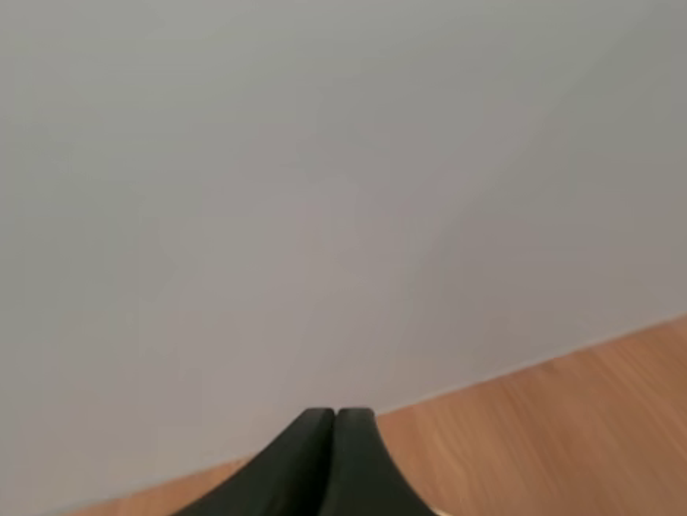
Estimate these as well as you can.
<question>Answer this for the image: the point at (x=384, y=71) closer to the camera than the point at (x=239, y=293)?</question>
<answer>yes</answer>
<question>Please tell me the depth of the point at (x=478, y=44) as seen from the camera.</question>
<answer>36.2 cm</answer>
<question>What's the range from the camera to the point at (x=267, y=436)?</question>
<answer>52.4 cm</answer>
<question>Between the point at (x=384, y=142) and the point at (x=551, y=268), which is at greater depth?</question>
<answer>the point at (x=551, y=268)</answer>
